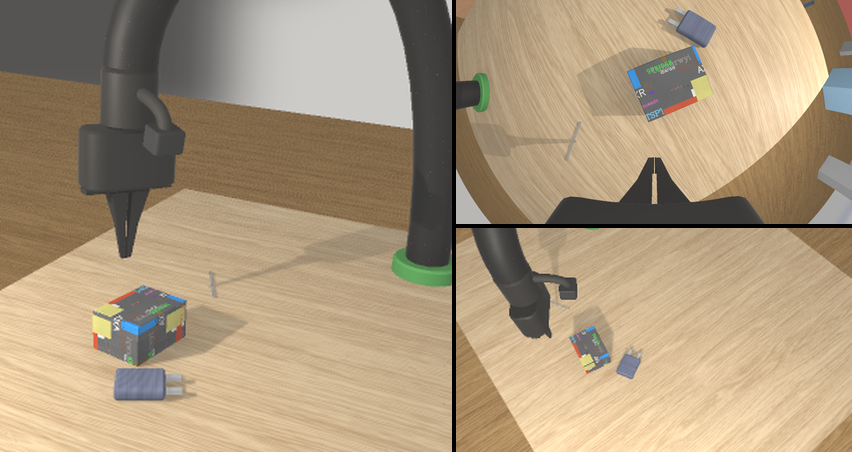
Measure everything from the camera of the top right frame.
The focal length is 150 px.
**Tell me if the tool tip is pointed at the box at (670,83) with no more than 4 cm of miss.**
Nope.

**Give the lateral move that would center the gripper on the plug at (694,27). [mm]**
53 mm to the right.

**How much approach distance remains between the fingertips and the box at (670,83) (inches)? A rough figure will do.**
About 1 in.

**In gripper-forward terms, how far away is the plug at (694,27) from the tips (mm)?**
About 56 mm.

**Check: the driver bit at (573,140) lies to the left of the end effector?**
Yep.

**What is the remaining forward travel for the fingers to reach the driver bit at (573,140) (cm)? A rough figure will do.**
About 6 cm.

